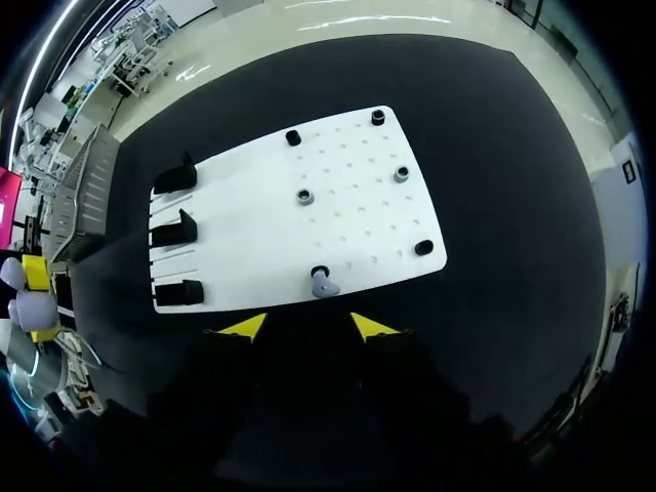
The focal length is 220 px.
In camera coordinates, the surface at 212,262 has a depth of 18 cm.
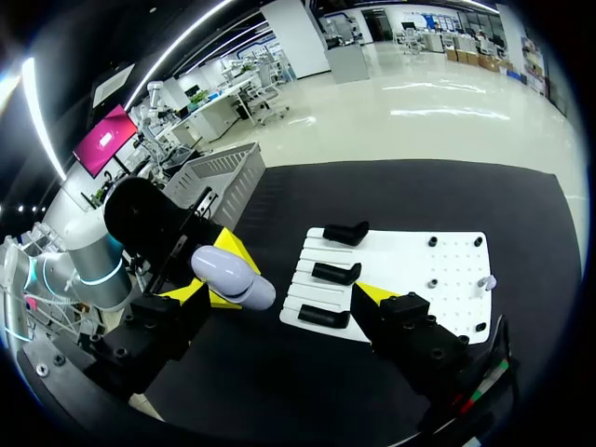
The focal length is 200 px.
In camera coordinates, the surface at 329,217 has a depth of 33 cm.
